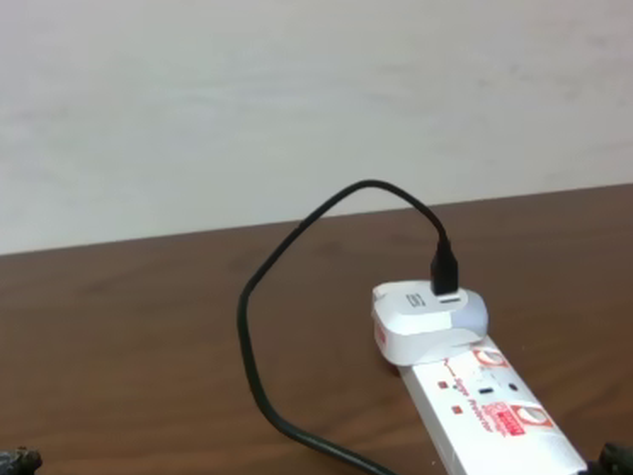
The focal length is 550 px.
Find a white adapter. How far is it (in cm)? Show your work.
Pixel: (429, 326)
Opposite edges: (375, 323), (487, 323)
Span in pixels = 487 - 375 = 112 px
Physical span ≈ 7.0 cm
Depth = focal length × physical span / span in pixels = 550 × 7.0 / 112 = 34.4 cm
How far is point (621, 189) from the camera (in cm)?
64.1
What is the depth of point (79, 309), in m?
0.49
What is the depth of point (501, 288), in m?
0.47
